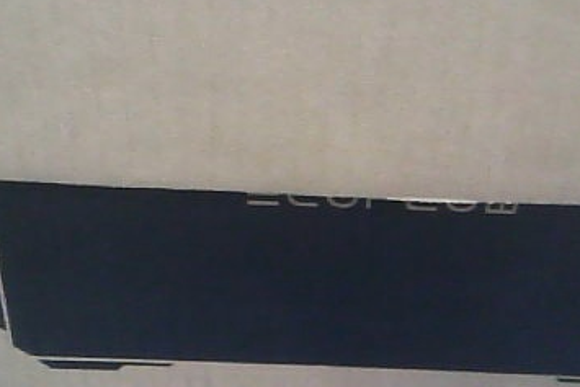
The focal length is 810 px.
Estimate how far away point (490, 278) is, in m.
0.261
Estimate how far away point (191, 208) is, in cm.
24.9
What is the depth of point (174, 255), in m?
0.258
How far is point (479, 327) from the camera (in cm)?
27.2
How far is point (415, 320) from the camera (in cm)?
27.1
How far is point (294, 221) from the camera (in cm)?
25.2
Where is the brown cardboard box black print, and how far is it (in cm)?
(41, 188), 24.6 cm
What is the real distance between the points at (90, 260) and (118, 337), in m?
0.032
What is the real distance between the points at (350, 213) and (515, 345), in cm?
7.7
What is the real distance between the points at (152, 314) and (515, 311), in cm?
12.1
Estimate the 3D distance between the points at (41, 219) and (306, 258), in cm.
8.4
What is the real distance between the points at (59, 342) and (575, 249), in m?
0.175
